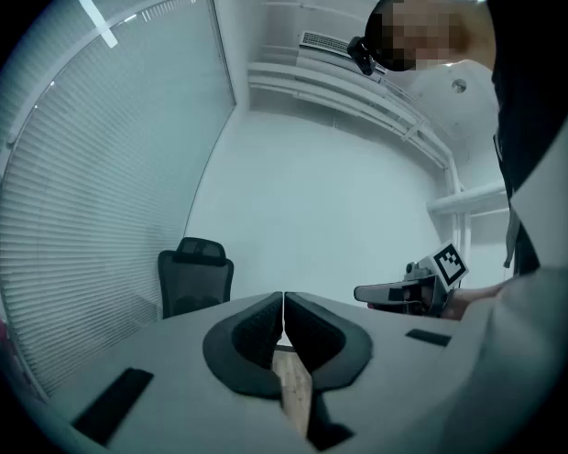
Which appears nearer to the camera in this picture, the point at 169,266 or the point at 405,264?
the point at 169,266

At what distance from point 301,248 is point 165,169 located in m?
1.152

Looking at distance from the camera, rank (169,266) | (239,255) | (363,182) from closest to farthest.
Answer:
(169,266), (239,255), (363,182)

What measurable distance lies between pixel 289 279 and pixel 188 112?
4.735 feet

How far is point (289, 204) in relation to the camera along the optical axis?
4.126 ft

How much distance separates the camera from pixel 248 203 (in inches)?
47.79

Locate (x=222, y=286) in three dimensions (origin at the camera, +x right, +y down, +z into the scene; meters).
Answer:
(-0.441, 0.432, 0.898)

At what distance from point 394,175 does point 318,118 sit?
1.269 meters

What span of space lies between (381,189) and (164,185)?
6.732ft

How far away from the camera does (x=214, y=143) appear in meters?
1.061

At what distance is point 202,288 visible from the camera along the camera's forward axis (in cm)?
79.9

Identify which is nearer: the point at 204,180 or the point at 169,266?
the point at 169,266

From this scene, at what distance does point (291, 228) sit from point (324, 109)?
1.797 meters

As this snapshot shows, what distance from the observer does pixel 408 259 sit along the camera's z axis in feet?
4.344

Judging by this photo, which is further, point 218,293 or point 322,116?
point 322,116

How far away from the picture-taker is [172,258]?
716 mm

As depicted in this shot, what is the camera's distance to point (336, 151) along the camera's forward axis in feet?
4.731

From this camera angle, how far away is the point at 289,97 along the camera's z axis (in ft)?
5.068

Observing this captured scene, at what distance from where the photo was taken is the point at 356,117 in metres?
1.614

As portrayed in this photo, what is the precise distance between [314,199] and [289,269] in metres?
0.695

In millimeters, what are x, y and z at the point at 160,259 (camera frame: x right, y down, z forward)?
(-755, 204, 671)

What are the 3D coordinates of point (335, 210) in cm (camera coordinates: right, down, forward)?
(50.9, -16.6, 130.6)

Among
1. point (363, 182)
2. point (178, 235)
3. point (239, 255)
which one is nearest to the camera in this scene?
point (178, 235)
